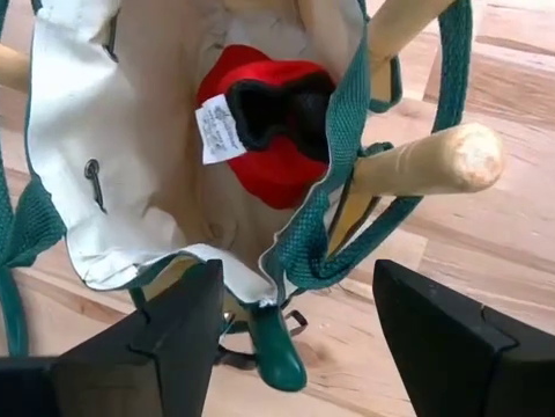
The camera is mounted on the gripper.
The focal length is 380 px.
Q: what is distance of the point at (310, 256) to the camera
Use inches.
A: 4.7 inches
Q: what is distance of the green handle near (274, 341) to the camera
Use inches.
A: 4.9 inches
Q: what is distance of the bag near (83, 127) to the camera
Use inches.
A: 6.7 inches
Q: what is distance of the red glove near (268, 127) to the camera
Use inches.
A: 5.5 inches
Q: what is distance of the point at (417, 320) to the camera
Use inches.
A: 3.2 inches
